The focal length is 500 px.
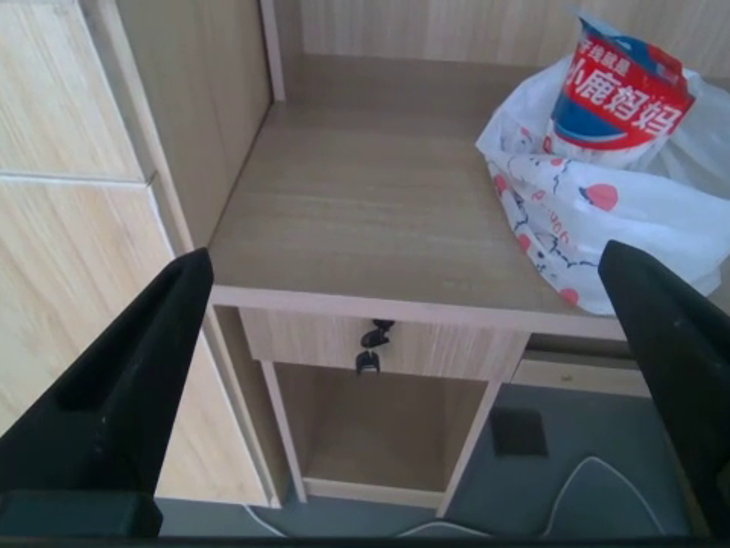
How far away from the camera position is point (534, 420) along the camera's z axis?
110.8 cm

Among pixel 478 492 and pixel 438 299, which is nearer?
pixel 438 299

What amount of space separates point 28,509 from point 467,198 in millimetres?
507

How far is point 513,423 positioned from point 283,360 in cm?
72.8

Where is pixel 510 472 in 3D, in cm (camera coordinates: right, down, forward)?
(30.3, 41.6, 103.9)

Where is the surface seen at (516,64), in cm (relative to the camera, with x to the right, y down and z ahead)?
(21.4, -29.4, 71.8)

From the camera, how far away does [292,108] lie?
639 mm

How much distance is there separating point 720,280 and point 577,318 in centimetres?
14.9

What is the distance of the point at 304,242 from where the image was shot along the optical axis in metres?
0.488

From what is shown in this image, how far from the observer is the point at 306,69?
0.702 meters

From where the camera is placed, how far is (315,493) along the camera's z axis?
0.962 m

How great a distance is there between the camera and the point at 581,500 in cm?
101.0

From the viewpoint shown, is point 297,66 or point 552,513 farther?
point 552,513

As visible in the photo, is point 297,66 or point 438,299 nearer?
point 438,299

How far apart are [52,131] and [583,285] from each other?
1.383ft

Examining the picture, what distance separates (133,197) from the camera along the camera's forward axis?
0.384 meters

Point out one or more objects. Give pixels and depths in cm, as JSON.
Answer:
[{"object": "bag", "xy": [633, 183], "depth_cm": 40.0}, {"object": "locked drawer", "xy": [374, 343], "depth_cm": 48.0}]

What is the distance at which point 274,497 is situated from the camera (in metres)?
0.897
